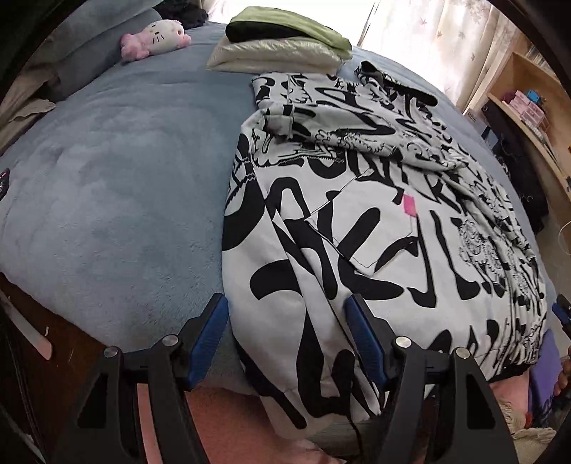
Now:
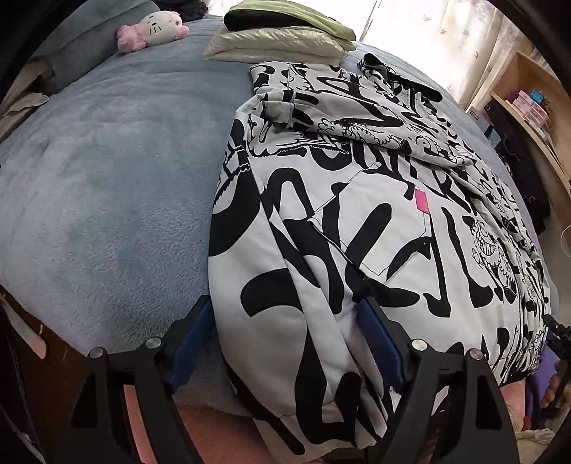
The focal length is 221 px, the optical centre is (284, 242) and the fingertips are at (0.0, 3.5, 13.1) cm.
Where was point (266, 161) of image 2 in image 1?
[269, 171]
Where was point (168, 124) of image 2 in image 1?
[179, 134]
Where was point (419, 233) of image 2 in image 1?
[405, 233]
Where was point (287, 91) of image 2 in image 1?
[286, 106]
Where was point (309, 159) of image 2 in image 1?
[306, 168]
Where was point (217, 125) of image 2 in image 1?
[225, 136]
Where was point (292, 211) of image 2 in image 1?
[291, 212]
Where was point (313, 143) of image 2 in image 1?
[310, 154]
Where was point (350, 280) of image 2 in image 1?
[342, 270]
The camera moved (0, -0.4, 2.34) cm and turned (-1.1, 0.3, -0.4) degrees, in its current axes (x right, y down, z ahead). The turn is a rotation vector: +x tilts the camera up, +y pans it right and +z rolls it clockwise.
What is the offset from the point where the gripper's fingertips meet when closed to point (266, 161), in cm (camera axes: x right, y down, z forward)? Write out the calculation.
In image 1: (269, 171)
Lens distortion: small
Corrected for the turn = (269, 171) rotated by (1.1, -0.3, 0.4) degrees = (268, 166)
Parallax in y = 166 − 161 = 5 px, too small to triangulate
Depth ≈ 16.7 cm
Right of the camera ≈ -1.4 cm
Down from the camera ≈ -6.4 cm
From the fingertips = (right, down, depth) − fingertips = (-1.4, -6.4, 16.7) − (0.0, 3.5, 13.1) = (-1.4, -9.9, 3.6) cm
Between the fingers? no
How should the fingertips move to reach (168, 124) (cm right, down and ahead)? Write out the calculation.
In image 1: (179, 134)
Lens distortion: too large to triangulate
Depth ≈ 18.2 cm
Right of the camera ≈ -12.0 cm
Down from the camera ≈ -12.2 cm
From the fingertips = (right, down, depth) − fingertips = (-12.0, -12.2, 18.2) − (0.0, 3.5, 13.1) = (-12.0, -15.7, 5.1) cm
Between the fingers? no
